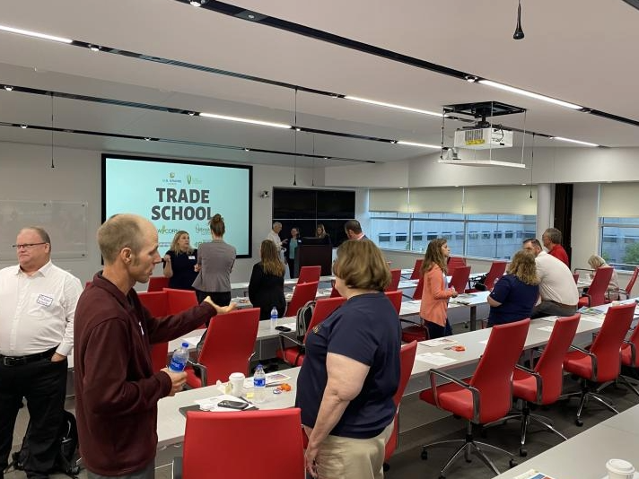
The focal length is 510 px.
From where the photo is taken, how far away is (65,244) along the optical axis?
10109mm

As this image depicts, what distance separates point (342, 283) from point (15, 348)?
2.25 m

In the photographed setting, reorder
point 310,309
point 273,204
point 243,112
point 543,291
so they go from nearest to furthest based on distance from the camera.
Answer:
point 310,309
point 543,291
point 243,112
point 273,204

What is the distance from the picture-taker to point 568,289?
5.46 metres

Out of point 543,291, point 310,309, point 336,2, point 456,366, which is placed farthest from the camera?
point 543,291

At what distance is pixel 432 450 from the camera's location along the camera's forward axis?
159 inches

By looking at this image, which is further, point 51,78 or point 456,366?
point 51,78

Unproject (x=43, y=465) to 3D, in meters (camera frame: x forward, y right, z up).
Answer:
(3.44, -1.82, -1.50)

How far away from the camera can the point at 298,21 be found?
333 centimetres

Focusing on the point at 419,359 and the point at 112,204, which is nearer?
the point at 419,359

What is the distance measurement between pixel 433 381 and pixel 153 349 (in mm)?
2151

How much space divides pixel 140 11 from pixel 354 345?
8.46 ft

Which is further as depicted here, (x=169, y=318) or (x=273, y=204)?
(x=273, y=204)

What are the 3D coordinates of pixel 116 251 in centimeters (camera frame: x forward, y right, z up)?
(174, -68, -4)

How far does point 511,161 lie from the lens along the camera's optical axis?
1098 cm

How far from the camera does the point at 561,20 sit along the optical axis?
10.3 feet

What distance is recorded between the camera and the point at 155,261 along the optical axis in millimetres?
1865

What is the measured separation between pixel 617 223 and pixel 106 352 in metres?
10.8

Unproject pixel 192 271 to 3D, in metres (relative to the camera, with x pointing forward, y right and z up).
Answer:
(6.47, -1.59, -0.40)

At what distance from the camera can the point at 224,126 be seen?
860 cm

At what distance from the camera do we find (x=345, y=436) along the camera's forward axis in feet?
6.70

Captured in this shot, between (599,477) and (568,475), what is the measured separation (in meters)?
0.12

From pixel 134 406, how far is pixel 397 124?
6910 mm
